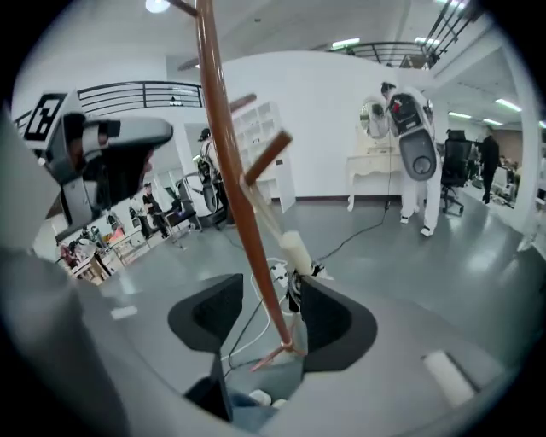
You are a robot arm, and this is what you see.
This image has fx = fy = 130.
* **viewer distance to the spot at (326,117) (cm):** 160
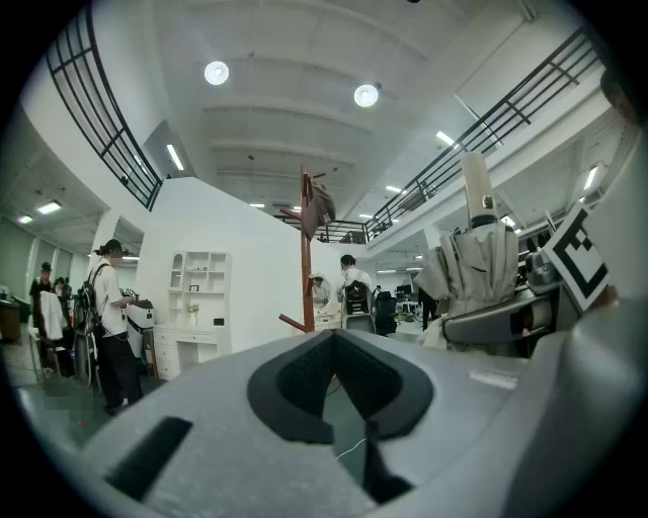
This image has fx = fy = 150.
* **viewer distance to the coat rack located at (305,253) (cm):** 52
